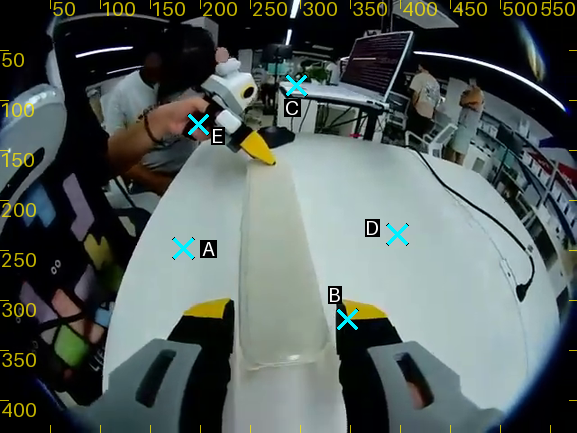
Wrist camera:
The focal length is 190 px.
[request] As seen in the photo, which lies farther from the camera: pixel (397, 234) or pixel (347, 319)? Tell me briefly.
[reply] Looks like pixel (397, 234).
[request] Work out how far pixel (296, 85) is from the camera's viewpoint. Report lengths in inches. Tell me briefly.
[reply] It's roughly 17.4 in from the lens.
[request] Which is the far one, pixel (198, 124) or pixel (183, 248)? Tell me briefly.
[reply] Farther: pixel (198, 124)
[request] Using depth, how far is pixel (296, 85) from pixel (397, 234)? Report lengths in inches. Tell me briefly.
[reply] Close to 18.4 in.
